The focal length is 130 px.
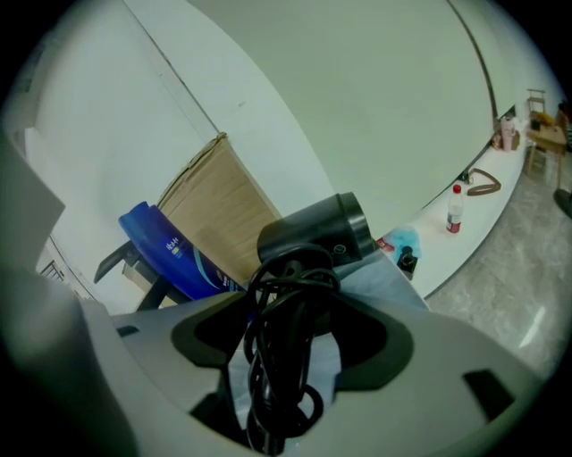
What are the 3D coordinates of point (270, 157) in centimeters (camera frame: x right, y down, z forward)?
(-2.1, -9.0, 16.4)

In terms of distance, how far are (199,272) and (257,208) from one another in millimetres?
109

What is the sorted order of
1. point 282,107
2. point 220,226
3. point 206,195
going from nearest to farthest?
1. point 282,107
2. point 206,195
3. point 220,226

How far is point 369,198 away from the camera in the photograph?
15.67 inches

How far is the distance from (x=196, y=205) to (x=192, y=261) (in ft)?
0.35

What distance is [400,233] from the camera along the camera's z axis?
510mm

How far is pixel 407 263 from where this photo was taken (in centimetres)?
36.5

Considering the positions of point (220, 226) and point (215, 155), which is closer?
point (215, 155)

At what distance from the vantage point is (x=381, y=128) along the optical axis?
0.31 meters

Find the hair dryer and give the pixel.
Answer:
[314,235]

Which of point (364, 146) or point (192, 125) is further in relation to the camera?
point (364, 146)

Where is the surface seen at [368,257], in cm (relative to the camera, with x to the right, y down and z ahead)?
(8.6, 3.2, 12.6)

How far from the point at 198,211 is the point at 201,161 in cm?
7.8

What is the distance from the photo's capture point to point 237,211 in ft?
0.61

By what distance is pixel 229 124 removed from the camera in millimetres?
141

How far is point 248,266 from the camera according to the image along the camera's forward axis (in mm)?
241

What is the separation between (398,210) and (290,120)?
509 mm

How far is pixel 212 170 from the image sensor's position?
16.0 centimetres
